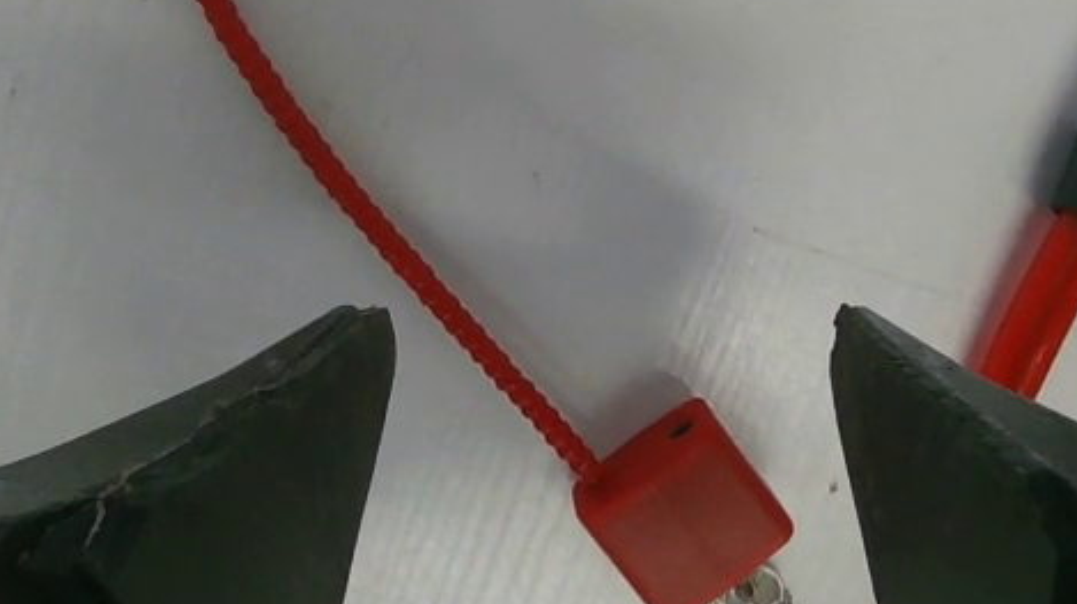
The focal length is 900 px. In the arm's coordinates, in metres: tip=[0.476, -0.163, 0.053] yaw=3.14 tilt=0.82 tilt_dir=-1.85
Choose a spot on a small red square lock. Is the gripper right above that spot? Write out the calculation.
Small red square lock: at (676, 506)
Where the gripper would land: (565, 290)
Offset right in the picture ≈ 0.017 m
Offset up in the picture ≈ -0.040 m
Picture right, in the arm's axes = (cos(yaw), sin(yaw)) = (cos(3.14), sin(3.14)) = (-1.000, 0.002)
Picture up, in the arm's axes = (-sin(yaw), cos(yaw)) = (-0.002, -1.000)
Move = offset right * picture right + offset up * picture up = 0.017 * (-1.000, 0.002) + (-0.040) * (-0.002, -1.000) = (-0.017, 0.040) m
Target = tip + move = (0.476, -0.163) + (-0.017, 0.040) = (0.459, -0.123) m
Distance to move = sqrt((-0.017)^2 + 0.040^2) = 0.043 m
Lined up (within 0.02 m)? 0.043 >= 0.02, so no
